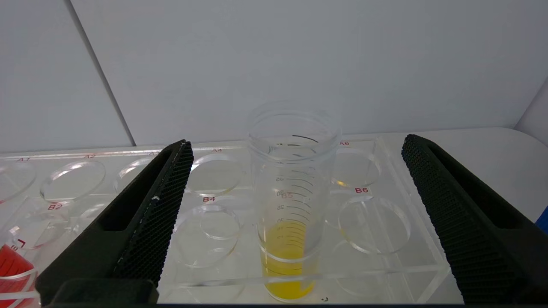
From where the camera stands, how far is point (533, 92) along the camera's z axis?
268 millimetres

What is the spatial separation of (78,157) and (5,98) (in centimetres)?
7.2

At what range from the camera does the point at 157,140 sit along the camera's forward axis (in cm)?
27.7

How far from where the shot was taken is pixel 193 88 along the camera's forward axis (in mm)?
244

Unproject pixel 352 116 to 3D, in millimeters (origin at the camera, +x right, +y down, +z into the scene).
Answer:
(75, -40, 273)

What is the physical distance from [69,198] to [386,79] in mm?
289

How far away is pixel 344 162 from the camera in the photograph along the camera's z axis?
25.4cm

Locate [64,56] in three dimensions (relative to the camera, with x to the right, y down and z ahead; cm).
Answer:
(-16.8, -8.0, 21.9)

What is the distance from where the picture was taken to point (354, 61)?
237 mm

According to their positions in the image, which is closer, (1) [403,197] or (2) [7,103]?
(1) [403,197]

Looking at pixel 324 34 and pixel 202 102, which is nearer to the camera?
pixel 324 34

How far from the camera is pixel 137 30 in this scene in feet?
0.687

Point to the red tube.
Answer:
(10, 265)

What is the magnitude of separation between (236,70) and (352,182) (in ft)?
0.446

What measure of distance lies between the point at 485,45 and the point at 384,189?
0.499 feet

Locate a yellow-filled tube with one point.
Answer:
[288, 226]

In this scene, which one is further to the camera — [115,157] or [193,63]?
[115,157]

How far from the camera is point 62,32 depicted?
207 mm

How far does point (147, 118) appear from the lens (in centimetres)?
26.0
